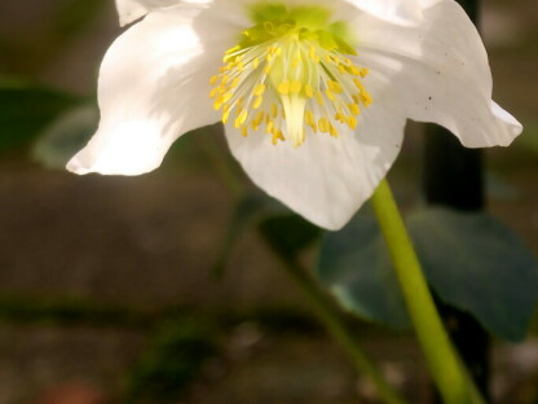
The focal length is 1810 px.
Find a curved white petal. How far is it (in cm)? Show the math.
Location: (323, 166)
Opposite edges: (250, 176), (398, 152)
Size in pixels = √((398 − 250)² + (176 − 152)²) = 150 px
Actual size ≈ 2.5 cm
Distance = focal length × actual size ÷ size in pixels = 1810 × 2.5 ÷ 150 = 30.2 cm
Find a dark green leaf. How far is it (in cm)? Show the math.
Location: (446, 264)
Opposite edges: (320, 259), (537, 277)
Size in pixels = √((537 − 320)² + (277 − 259)²) = 218 px
Actual size ≈ 3.9 cm
Distance = focal length × actual size ÷ size in pixels = 1810 × 3.9 ÷ 218 = 32.4 cm
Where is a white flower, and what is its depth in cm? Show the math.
Location: (292, 79)
Opposite edges: (98, 83), (490, 75)
Size in pixels = √((490 − 98)² + (83 − 75)²) = 392 px
Actual size ≈ 6.3 cm
Distance = focal length × actual size ÷ size in pixels = 1810 × 6.3 ÷ 392 = 29.1 cm
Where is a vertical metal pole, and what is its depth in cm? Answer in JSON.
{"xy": [445, 149], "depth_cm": 33.6}
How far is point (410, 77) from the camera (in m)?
0.29
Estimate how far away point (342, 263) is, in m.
0.33
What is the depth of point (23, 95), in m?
0.36
